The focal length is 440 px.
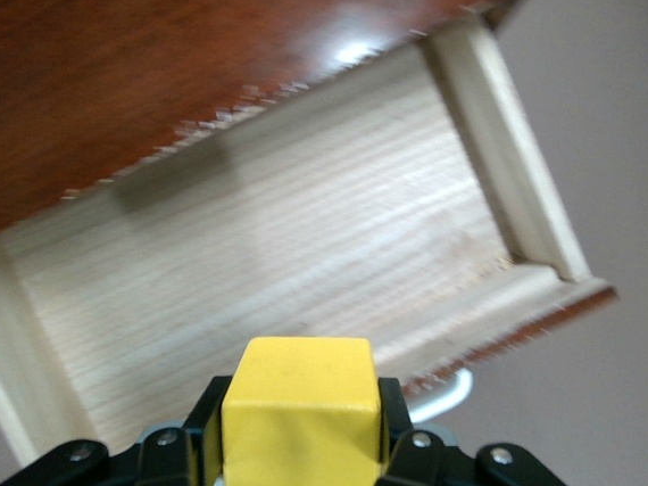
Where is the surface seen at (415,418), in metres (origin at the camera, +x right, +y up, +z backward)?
(0.054, -0.103, -0.257)

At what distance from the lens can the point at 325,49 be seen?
0.639 ft

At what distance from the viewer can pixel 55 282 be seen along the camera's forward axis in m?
0.282

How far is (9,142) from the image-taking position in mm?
194

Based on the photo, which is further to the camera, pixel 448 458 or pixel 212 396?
pixel 212 396

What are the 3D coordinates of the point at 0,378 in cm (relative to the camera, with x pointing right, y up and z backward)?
(-17.4, -7.3, -24.0)

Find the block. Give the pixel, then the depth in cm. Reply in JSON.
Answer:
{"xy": [300, 422], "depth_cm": 13.6}

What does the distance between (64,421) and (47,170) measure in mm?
160

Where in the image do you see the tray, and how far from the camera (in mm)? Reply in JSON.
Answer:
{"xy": [279, 264], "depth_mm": 283}

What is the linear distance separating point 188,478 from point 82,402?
0.758 ft

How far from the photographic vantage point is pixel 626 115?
402 millimetres

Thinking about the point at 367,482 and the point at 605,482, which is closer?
the point at 367,482

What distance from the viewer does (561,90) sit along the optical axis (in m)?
0.402

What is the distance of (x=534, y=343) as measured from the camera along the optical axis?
15.90 inches

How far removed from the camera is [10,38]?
7.63 inches

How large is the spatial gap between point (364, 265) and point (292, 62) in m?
0.136

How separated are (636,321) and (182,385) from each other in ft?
1.325

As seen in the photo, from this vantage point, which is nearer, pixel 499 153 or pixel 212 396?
pixel 212 396

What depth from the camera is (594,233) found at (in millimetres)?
403
